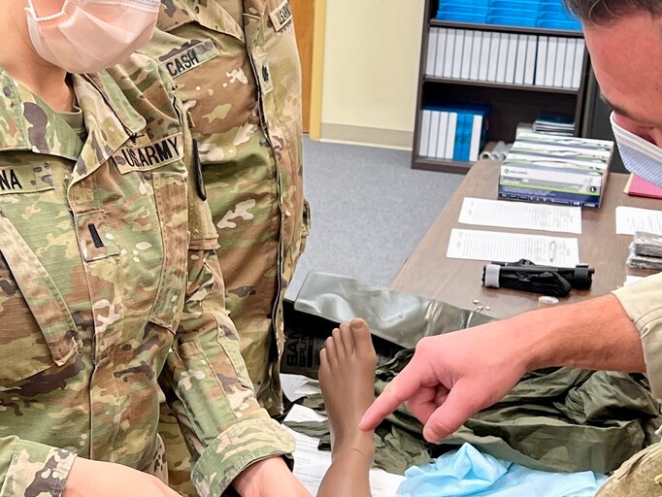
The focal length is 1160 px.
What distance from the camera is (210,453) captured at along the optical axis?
5.01ft

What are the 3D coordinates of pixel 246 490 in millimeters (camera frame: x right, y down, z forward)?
(-110, 313, 1496)

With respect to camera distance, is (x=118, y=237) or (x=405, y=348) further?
(x=405, y=348)

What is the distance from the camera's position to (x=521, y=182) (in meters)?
3.23

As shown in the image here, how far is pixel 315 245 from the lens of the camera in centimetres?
494

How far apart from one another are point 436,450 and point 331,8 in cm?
462

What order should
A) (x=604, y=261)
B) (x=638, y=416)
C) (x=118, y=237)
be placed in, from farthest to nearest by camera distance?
(x=604, y=261), (x=638, y=416), (x=118, y=237)

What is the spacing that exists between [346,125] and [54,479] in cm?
530

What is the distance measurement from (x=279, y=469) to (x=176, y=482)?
59 cm

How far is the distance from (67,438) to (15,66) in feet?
1.51

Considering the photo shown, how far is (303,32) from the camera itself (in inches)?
256

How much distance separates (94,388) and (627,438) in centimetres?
94

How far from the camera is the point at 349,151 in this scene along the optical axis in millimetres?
6347

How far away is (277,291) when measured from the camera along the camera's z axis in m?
2.19

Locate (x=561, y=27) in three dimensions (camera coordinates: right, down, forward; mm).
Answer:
(1129, -1083, 5743)

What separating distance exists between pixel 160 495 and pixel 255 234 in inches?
34.3

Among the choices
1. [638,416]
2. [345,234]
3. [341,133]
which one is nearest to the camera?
[638,416]

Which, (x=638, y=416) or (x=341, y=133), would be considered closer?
(x=638, y=416)

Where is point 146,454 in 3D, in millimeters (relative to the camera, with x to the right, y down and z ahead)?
(-251, 280, 1565)

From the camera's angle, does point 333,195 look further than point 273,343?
Yes

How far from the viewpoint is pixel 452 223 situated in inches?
119

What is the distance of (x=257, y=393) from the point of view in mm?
2246

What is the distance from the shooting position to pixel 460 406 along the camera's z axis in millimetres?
1470
